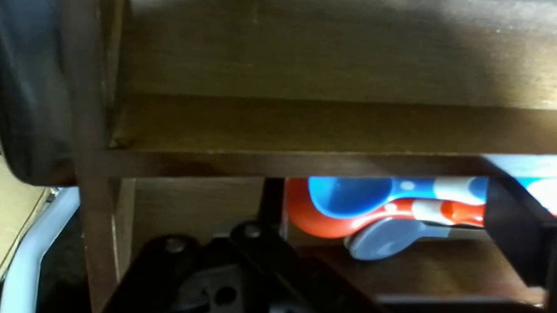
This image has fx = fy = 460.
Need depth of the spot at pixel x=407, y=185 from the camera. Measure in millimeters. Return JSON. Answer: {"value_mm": 172}
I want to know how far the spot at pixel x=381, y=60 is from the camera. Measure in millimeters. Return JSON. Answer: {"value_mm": 169}
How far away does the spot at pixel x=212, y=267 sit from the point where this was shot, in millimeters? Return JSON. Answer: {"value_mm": 115}
